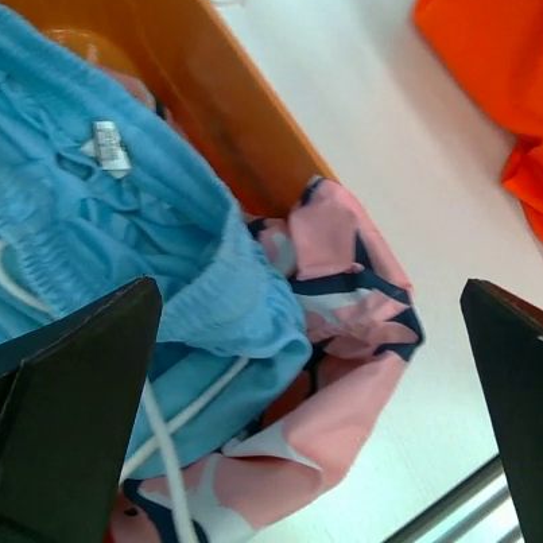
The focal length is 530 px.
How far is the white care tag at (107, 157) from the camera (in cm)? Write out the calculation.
Physical size ≈ 3.6 cm
Edge pixels: (94, 123), (115, 177)
Apparent size = √((115 - 94)² + (177 - 123)²) = 58 px
Depth = focal length · physical size / apparent size = 530 · 3.6 / 58 = 32.9 cm
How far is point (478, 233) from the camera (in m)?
0.51
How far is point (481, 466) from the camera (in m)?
0.43
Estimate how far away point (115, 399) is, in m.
0.12
